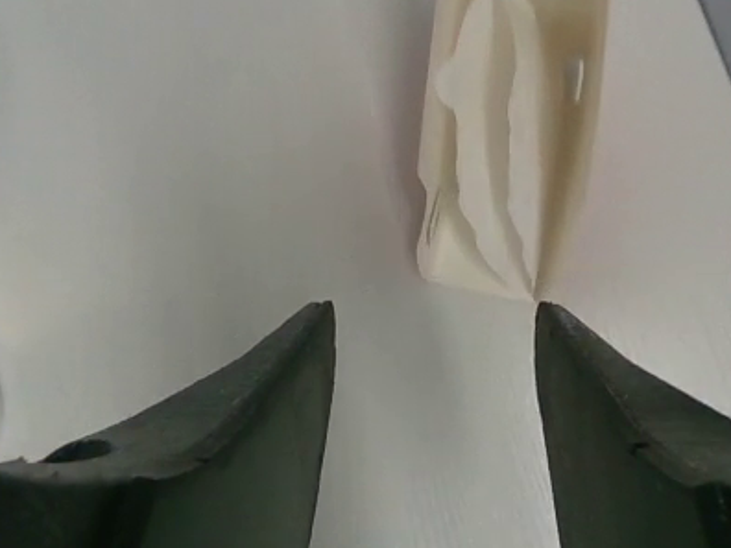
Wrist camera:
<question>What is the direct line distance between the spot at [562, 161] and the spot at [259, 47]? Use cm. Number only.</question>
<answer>16.5</answer>
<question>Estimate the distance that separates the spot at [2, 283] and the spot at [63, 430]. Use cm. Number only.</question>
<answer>8.1</answer>
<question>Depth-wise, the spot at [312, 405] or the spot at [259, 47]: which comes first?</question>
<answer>spot at [312, 405]</answer>
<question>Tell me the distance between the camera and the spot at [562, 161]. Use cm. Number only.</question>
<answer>33.7</answer>
